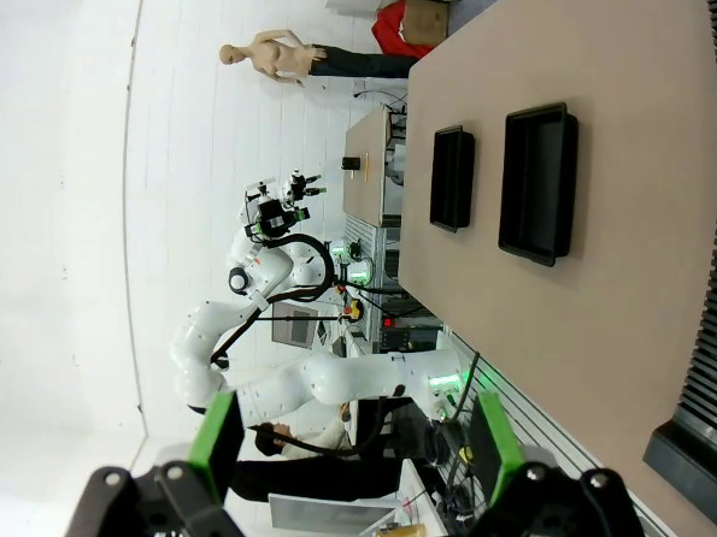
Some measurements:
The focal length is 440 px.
> How far would I have to move to get from the spot at <529, 4> to the spot at <80, 149> in a straight line? Use m. Reply in plain English.
3.39 metres or so.
> Could you figure out which of the spot at <80, 149> and the spot at <600, 370> is farther away? Reply in plain English.
The spot at <80, 149>.
> How far away does the spot at <5, 472> sit from the point where this was shot? Use m. Reply in plain English.
1.98 metres from the camera.
